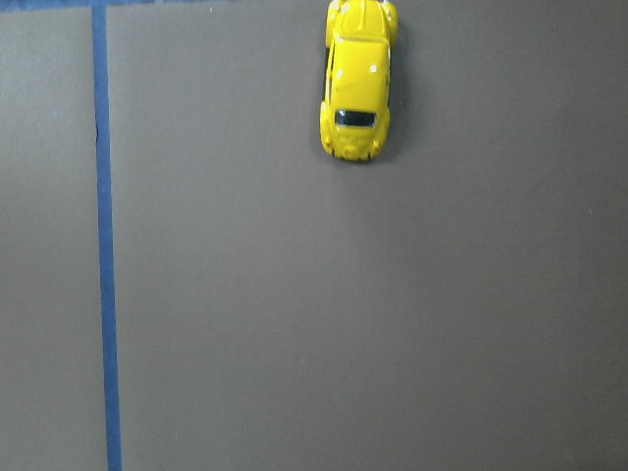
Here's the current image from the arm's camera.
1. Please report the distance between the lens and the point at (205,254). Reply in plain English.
Its depth is about 32.8 centimetres.
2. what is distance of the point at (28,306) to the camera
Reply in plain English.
Around 32.9 centimetres.
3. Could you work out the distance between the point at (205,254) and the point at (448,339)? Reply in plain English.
Approximately 18.2 centimetres.
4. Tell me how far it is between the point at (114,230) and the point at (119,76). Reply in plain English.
About 11.0 centimetres apart.
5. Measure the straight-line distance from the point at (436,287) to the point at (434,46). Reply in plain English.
I'd say 17.2 centimetres.
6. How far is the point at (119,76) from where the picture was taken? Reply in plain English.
Somewhere near 33.0 centimetres.
